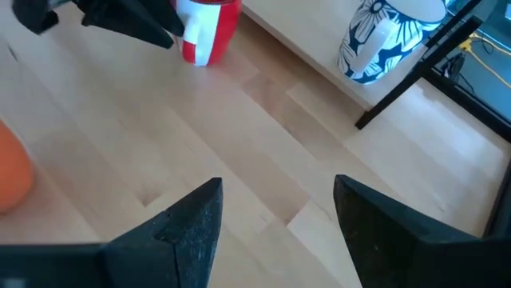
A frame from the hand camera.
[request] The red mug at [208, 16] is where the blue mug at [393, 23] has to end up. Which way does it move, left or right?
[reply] left
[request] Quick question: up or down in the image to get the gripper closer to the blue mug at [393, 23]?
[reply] up
